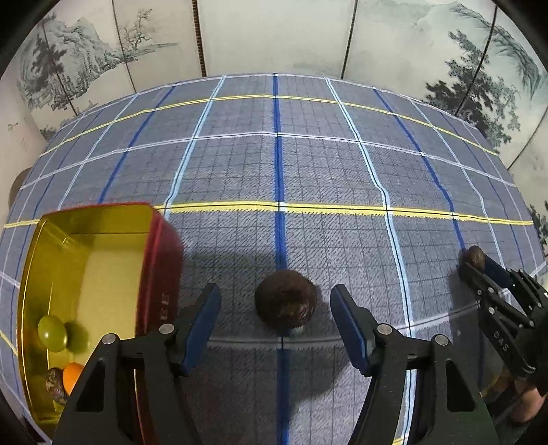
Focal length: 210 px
Query: How far is the point at [366, 393] to the point at [450, 196] in m?
Result: About 0.249 meters
Query: Estimate the camera's range to the point at [276, 241]. I need it in m.
Result: About 0.165 meters
Query: Depth to the point at [126, 161], please. I need it in m.
Result: About 0.212 meters
Query: How far away does the point at [96, 229] sit from the point where this was shot in m?
Result: About 0.149 meters
Query: Let me know the depth of the point at [366, 393]. I need it in m.
Result: About 0.109 meters
